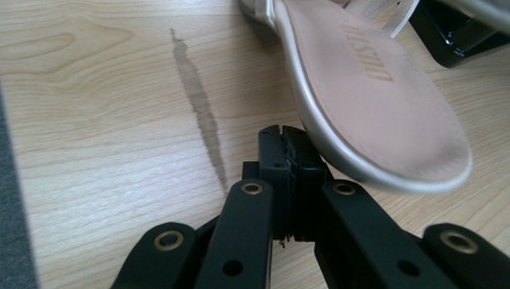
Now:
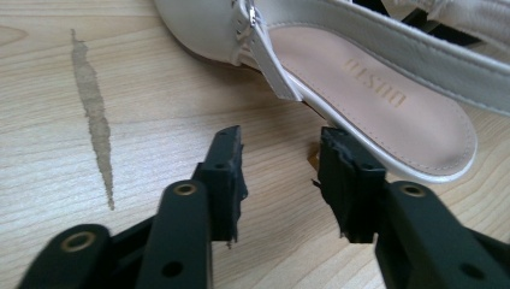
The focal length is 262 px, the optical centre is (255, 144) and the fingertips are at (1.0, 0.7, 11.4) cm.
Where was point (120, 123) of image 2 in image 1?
[225, 117]
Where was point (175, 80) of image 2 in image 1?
[268, 75]
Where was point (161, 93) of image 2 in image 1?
[258, 88]
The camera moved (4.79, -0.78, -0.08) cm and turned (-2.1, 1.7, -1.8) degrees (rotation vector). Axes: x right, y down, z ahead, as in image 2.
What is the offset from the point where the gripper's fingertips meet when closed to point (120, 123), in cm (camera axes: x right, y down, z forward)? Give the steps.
In image 1: (225, 117)
Lens distortion: small
With the camera's turn undone = (225, 117) rotated by (2.1, -1.7, 1.8) degrees = (218, 106)
Parallax in x = 218 - 120 = 98 px
Pixels from centre = 218 - 255 = -37 px
Depth = (focal length * move right - pixels from centre * move ahead) / parallax = (262 * 4.79 - (-37) * (-0.08)) / 98 = (1254.98 - 2.96) / 98 = 1252.02 / 98 = 12.8 cm
Right of the camera = (x - centre x) * depth / focal length = (120 - 255) * 12.8 / 262 = -6.6 cm
Down from the camera = (y - centre y) * depth / focal length = (123 - 144) * 12.8 / 262 = -1.0 cm
From the fingertips = (right, down, depth) - fingertips = (-6.6, -1.0, 12.8) - (1.0, 0.7, 11.4) = (-7.6, -1.7, 1.4) cm
Between the fingers? no
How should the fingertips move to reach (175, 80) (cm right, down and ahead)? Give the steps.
In image 1: (268, 75)
Lens distortion: small
With the camera's turn undone = (268, 75) rotated by (2.1, -1.7, 1.8) degrees = (263, 65)
Parallax in x = 263 - 175 = 88 px
Pixels from centre = 263 - 255 = 8 px
Depth = (focal length * move right - pixels from centre * move ahead) / parallax = (262 * 4.79 - 8 * (-0.08)) / 88 = (1254.98 - (-0.64)) / 88 = 1255.62 / 88 = 14.3 cm
Right of the camera = (x - centre x) * depth / focal length = (175 - 255) * 14.3 / 262 = -4.4 cm
Down from the camera = (y - centre y) * depth / focal length = (80 - 144) * 14.3 / 262 = -3.5 cm
From the fingertips = (right, down, depth) - fingertips = (-4.4, -3.5, 14.3) - (1.0, 0.7, 11.4) = (-5.4, -4.2, 2.9) cm
Between the fingers? no
